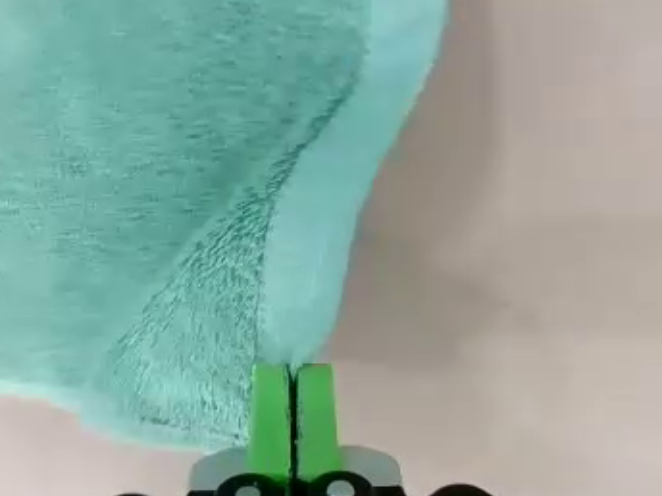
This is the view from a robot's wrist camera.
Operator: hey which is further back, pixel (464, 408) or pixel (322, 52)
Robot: pixel (464, 408)
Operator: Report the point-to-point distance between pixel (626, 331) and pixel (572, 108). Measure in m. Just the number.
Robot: 0.068
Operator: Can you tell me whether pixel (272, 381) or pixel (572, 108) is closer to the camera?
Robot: pixel (272, 381)
